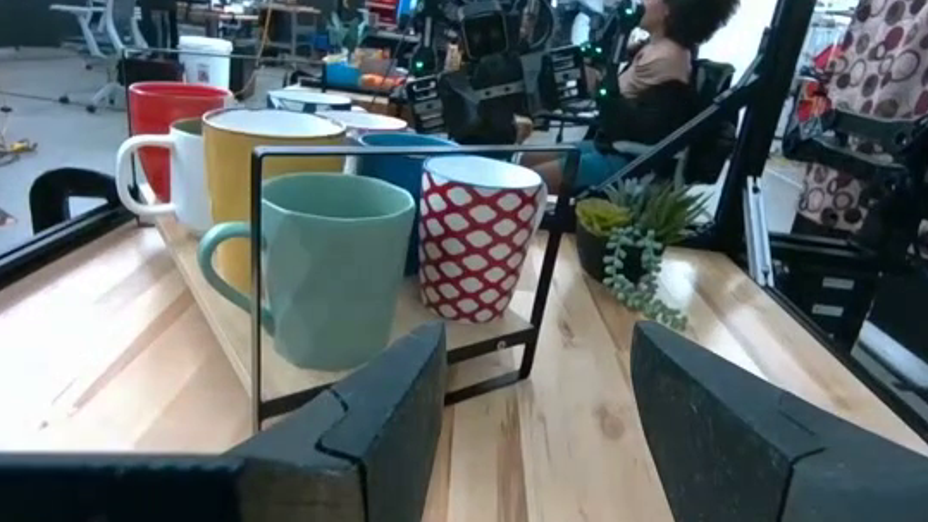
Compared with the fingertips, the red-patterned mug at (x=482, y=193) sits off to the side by 2.0 centimetres to the left.
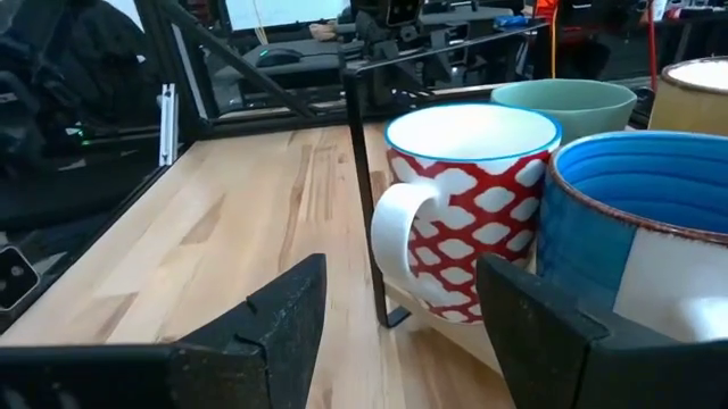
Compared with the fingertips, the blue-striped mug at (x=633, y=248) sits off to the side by 6.8 centimetres to the right.
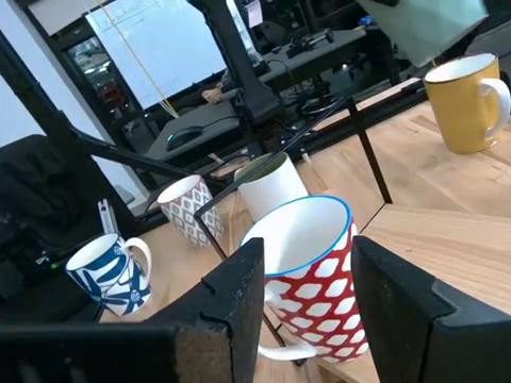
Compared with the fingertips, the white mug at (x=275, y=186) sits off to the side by 1.6 centimetres to the left.
